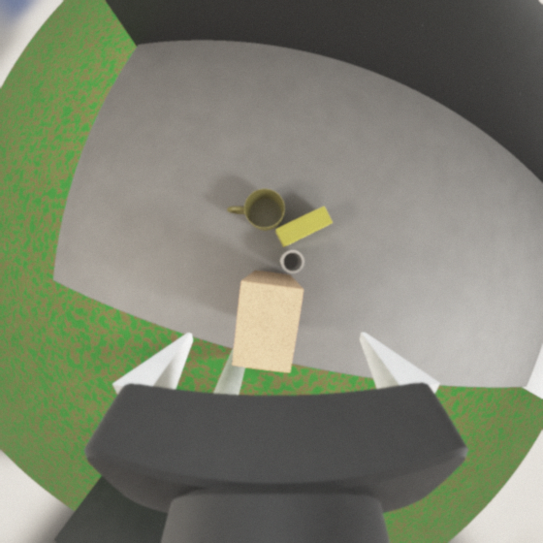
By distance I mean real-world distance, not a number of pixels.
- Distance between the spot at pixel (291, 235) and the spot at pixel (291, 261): 7 cm
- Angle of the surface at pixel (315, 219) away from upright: 90°
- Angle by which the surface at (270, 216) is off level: 0°
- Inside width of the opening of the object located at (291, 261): 3 cm
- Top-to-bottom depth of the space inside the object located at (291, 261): 7 cm
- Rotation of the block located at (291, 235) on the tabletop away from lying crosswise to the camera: 27°
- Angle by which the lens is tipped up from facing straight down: 4°
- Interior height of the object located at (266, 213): 7 cm
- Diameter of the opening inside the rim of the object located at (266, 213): 7 cm
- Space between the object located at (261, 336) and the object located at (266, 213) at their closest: 8 cm
